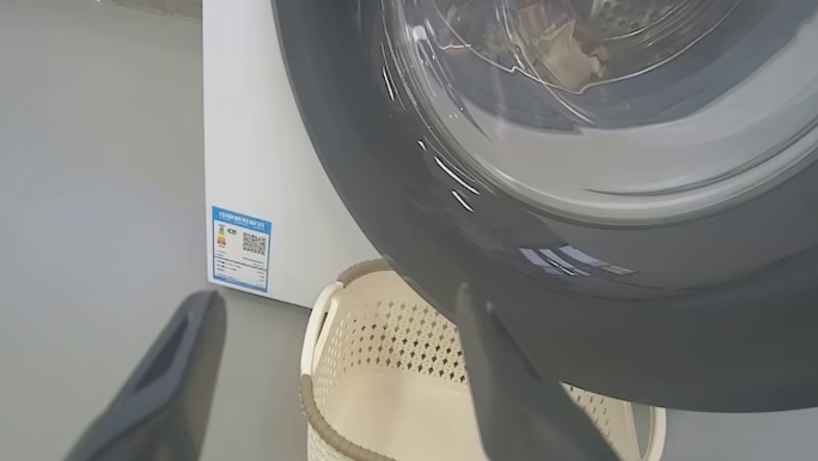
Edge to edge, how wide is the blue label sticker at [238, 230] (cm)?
6.5 centimetres
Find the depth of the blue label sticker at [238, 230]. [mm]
601 millimetres
